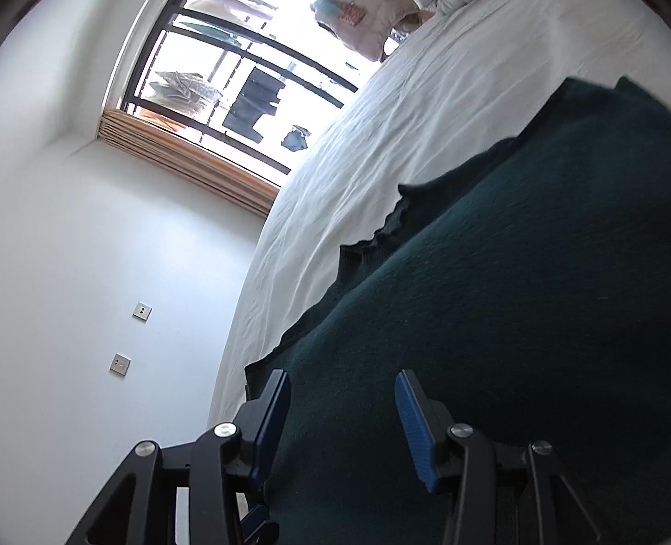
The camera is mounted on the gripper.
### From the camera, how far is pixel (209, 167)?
Approximately 2.13 m.

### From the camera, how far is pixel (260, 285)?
Approximately 0.73 m.

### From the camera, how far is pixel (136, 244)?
Approximately 1.49 m.

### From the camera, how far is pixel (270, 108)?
Approximately 2.26 m.

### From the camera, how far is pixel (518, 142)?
Approximately 0.20 m.

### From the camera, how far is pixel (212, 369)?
Approximately 1.34 m.

